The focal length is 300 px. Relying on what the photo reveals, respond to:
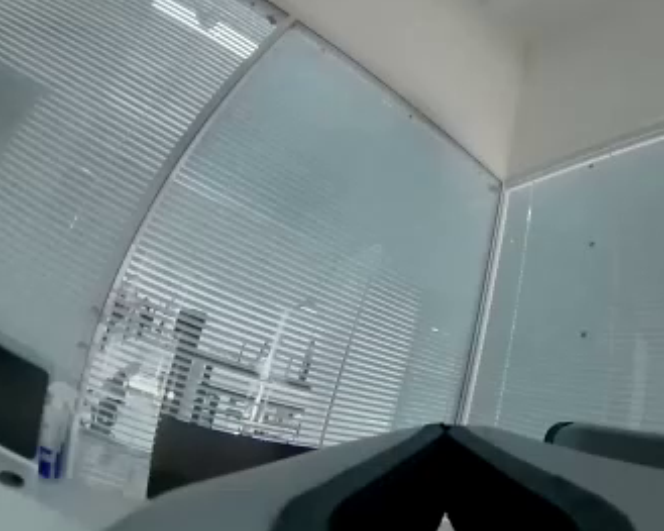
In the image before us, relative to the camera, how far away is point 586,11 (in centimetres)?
126.1

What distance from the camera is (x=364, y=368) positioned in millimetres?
976

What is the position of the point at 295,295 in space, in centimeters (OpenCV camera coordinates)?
(-10.9, 8.9, 94.5)

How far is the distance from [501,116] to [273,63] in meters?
1.261

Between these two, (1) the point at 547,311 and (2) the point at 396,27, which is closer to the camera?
(1) the point at 547,311

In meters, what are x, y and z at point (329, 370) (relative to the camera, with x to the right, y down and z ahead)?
(-0.017, 0.323, 0.940)

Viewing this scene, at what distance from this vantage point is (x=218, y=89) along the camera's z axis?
932mm

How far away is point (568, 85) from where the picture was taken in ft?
3.990

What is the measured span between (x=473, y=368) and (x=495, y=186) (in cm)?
91.1

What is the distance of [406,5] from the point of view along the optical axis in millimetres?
1303

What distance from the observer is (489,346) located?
108.0cm

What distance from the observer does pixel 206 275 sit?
86.9cm

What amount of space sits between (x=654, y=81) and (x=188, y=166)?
1848 mm

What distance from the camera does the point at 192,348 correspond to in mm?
828

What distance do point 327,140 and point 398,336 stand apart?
2.380ft

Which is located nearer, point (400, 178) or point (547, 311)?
point (547, 311)

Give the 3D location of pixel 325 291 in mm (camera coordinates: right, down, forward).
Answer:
(-20, 81, 978)

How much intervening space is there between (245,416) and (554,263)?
1173mm

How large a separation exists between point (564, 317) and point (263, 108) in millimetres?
1239

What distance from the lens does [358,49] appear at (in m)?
1.132

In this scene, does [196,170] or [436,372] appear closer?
[196,170]
